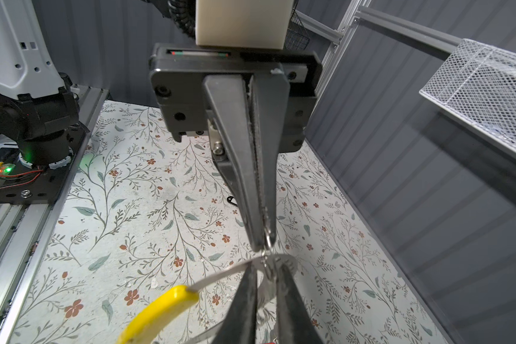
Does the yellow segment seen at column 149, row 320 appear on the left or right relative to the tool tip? left
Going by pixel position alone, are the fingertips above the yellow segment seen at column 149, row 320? yes
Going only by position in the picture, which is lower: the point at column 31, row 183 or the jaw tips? the jaw tips
